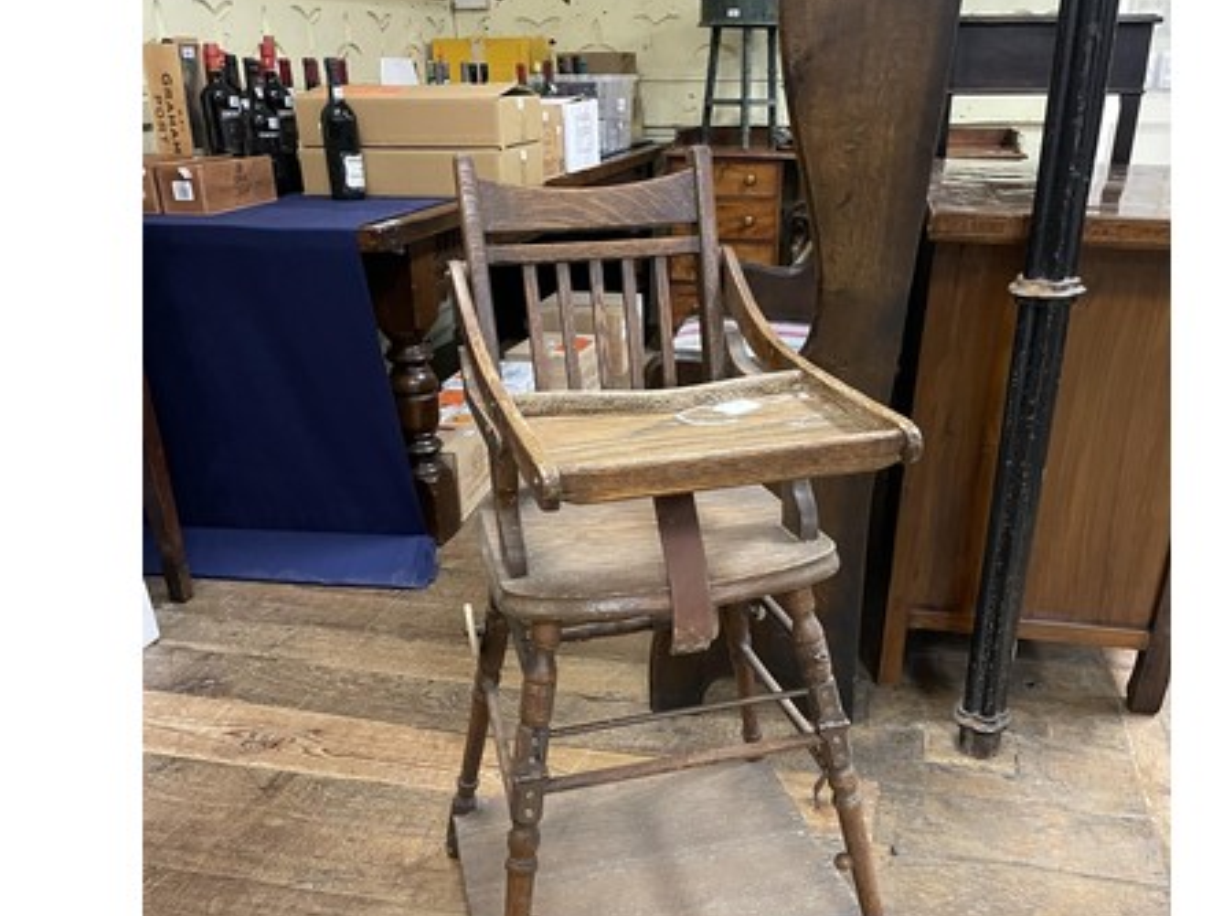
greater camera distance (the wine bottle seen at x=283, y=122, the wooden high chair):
the wine bottle
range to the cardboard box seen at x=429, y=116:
2.78 metres
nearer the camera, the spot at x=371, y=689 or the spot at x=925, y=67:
the spot at x=925, y=67
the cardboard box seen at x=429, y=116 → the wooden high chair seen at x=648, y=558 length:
1.38 metres
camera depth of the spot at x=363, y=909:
2.01 metres
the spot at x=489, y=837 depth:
2.03 metres
